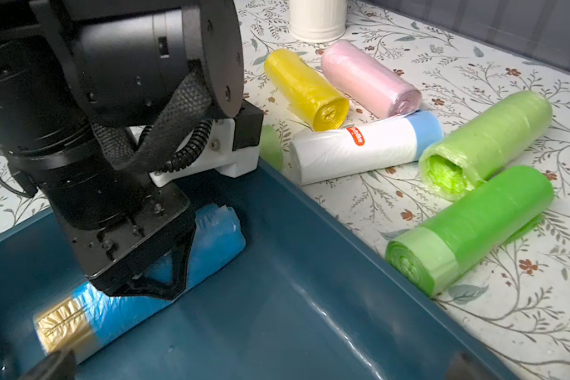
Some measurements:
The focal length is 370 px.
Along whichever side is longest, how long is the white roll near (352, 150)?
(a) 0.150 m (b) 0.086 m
(a) 0.150 m
